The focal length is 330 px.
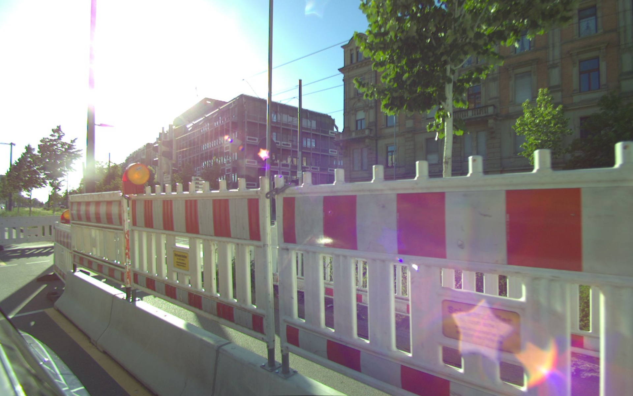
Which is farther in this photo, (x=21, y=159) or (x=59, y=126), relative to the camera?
(x=21, y=159)

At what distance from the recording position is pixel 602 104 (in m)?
18.5

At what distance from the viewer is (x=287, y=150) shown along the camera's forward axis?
6447 cm

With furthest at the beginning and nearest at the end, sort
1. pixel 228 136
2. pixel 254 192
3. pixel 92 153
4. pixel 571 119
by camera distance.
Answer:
pixel 228 136, pixel 92 153, pixel 571 119, pixel 254 192

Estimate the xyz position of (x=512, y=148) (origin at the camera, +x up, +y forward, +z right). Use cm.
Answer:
(364, 2556, 1564)

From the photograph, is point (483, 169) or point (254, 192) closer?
point (254, 192)

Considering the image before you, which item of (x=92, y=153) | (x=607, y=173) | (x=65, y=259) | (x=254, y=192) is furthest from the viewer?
(x=607, y=173)

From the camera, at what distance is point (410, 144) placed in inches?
1214

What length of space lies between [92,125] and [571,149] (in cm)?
1795

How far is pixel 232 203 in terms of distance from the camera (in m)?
67.1

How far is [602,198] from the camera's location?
2580 cm

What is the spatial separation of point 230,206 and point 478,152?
4496 cm

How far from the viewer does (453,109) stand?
3974 millimetres

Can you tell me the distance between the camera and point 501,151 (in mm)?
26069

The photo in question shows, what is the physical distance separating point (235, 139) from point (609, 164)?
171 feet

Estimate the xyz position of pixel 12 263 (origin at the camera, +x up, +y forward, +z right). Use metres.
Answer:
(-1.64, 8.30, -7.56)

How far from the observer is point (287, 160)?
2615 inches

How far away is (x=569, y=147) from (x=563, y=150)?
186 millimetres

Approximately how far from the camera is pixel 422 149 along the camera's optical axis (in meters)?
30.4

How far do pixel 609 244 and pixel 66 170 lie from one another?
2670 centimetres

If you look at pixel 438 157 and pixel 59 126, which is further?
pixel 438 157

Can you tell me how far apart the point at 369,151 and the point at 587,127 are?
702 inches

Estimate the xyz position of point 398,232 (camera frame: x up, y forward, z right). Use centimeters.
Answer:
(-163, 1528, 402)
